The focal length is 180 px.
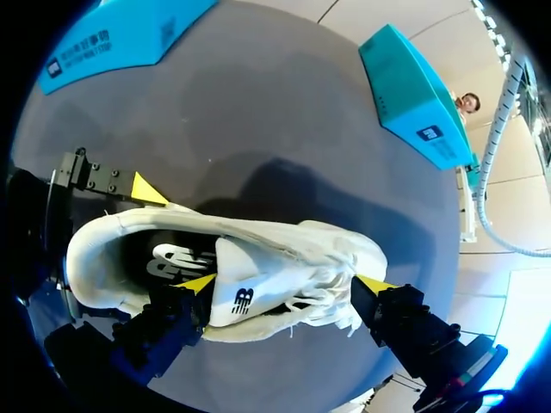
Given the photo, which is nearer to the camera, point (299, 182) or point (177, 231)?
point (177, 231)

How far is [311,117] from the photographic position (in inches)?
9.03

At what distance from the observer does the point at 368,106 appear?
0.955 feet

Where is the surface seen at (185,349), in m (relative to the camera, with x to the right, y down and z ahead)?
(-0.118, 0.160, 0.138)

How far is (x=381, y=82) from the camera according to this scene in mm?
279

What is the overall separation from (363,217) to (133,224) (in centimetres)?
27.0

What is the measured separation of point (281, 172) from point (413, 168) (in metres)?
0.337

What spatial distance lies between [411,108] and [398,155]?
10.9 centimetres

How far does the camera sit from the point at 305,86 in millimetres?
232

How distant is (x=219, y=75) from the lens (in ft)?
0.586

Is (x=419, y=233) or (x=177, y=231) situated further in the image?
(x=419, y=233)

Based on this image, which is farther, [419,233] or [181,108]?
[419,233]

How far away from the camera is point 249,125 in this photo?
7.58 inches

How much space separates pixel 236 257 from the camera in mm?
81

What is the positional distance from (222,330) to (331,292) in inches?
3.20

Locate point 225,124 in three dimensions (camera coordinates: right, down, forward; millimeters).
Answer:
(-70, -100, 181)

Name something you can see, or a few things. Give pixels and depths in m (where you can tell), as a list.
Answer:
- tongue (240, 274): 0.080 m
- laces (319, 274)

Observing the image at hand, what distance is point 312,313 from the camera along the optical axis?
11.1 cm
